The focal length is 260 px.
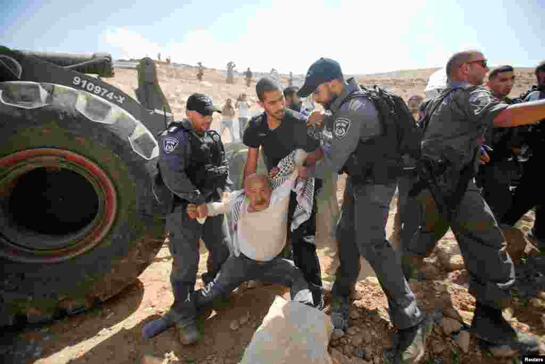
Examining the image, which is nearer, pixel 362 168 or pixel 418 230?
pixel 362 168

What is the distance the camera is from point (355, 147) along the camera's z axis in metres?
1.78

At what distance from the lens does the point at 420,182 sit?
2246 mm

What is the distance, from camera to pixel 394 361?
1.79 meters

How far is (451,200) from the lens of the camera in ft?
6.59

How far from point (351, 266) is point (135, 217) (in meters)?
1.96

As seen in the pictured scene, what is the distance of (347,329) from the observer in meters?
2.05

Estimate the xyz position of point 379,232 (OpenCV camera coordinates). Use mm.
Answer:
(767, 362, 1883)

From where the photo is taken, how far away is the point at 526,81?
64.1 feet

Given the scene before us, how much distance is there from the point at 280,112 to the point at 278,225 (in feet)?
3.24

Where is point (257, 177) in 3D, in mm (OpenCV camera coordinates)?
(-122, -34, 2115)

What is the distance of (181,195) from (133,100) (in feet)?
5.86

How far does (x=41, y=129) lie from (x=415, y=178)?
10.6 feet

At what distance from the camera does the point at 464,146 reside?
197 cm

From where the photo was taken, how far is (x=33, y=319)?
2.28 meters

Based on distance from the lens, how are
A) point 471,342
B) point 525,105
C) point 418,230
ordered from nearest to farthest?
point 525,105 < point 471,342 < point 418,230

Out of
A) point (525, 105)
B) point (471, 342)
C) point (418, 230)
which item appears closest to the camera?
point (525, 105)

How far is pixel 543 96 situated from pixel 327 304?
3064 millimetres

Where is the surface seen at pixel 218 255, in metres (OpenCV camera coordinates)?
(-0.55, 0.75, 2.69)

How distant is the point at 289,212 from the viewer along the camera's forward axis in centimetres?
232

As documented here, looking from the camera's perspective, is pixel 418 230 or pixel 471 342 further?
pixel 418 230

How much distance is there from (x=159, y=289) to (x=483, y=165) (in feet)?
12.9

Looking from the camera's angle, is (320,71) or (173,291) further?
(173,291)
